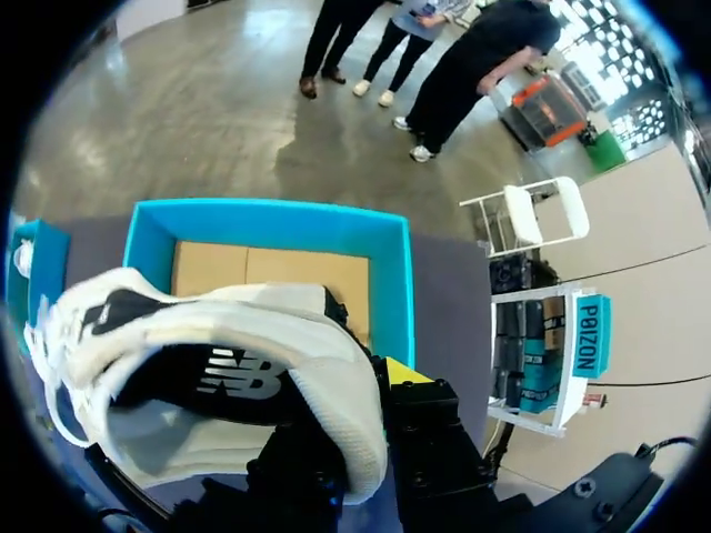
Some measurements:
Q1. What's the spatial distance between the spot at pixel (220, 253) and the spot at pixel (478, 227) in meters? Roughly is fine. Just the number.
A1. 1.73

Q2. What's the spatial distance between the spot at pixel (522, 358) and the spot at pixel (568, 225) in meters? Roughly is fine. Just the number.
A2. 1.39

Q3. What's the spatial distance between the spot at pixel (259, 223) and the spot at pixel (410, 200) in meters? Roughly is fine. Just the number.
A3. 1.31

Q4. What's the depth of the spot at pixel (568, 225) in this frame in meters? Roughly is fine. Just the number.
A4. 1.55

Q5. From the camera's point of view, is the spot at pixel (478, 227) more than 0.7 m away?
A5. Yep.

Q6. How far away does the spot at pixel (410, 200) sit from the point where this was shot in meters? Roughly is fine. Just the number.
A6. 1.46

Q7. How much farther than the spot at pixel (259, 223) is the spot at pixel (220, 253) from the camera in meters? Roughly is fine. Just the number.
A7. 0.05

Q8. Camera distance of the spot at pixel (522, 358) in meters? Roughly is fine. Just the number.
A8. 1.09

